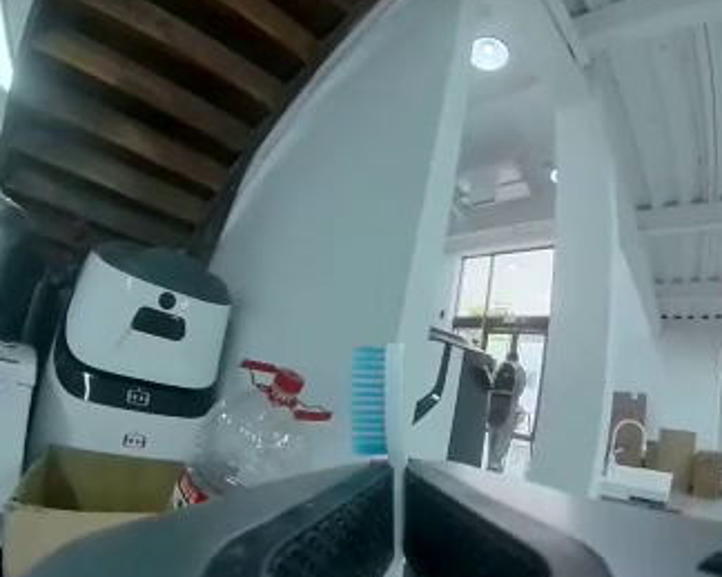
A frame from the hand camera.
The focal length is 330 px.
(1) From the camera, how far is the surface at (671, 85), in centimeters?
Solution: 124.6 cm
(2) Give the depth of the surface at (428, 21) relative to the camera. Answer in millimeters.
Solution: 1045 mm
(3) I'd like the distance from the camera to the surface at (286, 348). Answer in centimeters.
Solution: 98.4 cm
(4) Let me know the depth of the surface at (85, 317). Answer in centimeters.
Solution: 86.3 cm
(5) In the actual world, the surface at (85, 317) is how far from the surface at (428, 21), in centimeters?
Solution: 153.5 cm
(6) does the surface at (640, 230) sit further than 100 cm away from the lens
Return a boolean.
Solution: True
